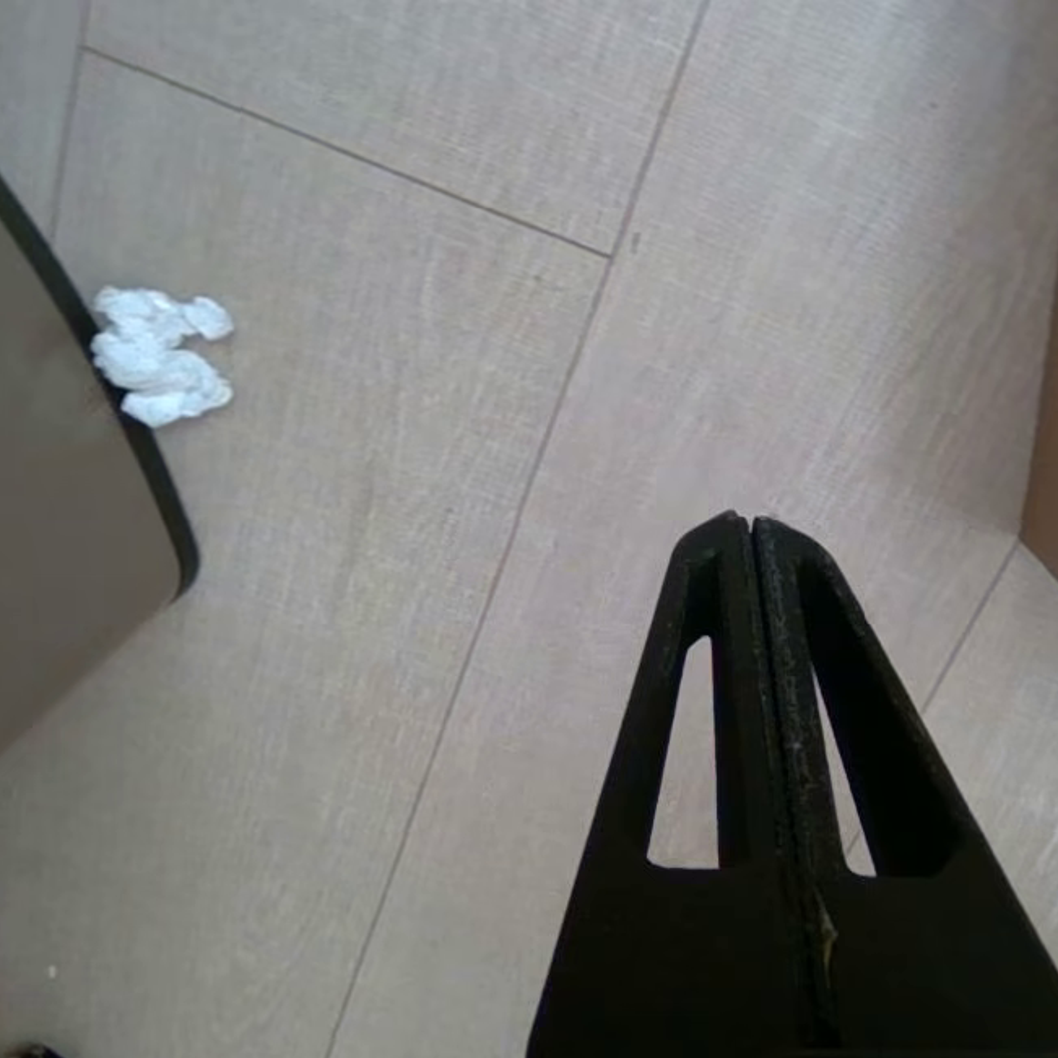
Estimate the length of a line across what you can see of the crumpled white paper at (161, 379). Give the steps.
True span ~ 5.1 cm
Endpoints: (160, 426), (163, 293)
Span in the image = sqrt((163 - 160)**2 + (426 - 293)**2) = 133 px
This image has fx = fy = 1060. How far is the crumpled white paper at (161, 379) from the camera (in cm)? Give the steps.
Depth = focal length * true span / span in the image = 1060 * 5.1 / 133 = 40.6 cm
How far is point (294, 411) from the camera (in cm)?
43.2
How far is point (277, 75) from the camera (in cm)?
38.2
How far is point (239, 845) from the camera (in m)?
0.52
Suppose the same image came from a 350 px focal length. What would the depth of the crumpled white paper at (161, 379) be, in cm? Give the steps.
Depth = focal length * true span / span in the image = 350 * 5.1 / 133 = 13.4 cm
